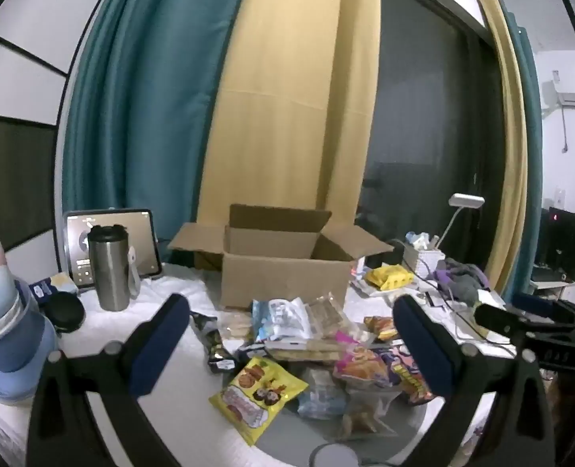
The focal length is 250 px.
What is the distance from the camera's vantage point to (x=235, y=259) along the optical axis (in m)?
0.44

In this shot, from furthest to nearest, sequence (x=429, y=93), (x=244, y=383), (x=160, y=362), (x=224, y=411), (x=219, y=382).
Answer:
1. (x=429, y=93)
2. (x=219, y=382)
3. (x=244, y=383)
4. (x=224, y=411)
5. (x=160, y=362)

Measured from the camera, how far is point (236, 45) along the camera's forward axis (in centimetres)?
47.1

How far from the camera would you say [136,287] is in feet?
1.35

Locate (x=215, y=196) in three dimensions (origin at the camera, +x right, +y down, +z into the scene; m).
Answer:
(-0.187, -0.097, 0.614)

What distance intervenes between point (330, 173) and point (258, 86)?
30.4 centimetres

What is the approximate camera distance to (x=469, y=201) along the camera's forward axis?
598 mm

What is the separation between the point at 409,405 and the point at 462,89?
1.32 metres

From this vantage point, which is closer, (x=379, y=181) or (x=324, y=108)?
(x=324, y=108)

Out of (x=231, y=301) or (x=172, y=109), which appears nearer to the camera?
(x=231, y=301)

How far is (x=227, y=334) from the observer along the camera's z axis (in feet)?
1.28

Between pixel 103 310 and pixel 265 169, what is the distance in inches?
20.14

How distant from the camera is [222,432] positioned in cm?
20.8

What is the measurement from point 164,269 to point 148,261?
69 mm

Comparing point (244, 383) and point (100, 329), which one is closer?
point (244, 383)

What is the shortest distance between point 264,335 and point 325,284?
18.1 cm

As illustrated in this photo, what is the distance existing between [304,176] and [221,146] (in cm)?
25.1

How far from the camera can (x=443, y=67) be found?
2.523ft

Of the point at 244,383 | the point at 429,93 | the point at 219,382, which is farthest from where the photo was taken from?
the point at 429,93

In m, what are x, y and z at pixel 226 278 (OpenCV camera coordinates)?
(-0.115, 0.084, 0.444)

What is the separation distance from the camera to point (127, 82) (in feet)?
1.45

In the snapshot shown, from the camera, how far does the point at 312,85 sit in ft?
1.94

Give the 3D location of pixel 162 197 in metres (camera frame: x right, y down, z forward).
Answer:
(-0.330, -0.094, 0.582)
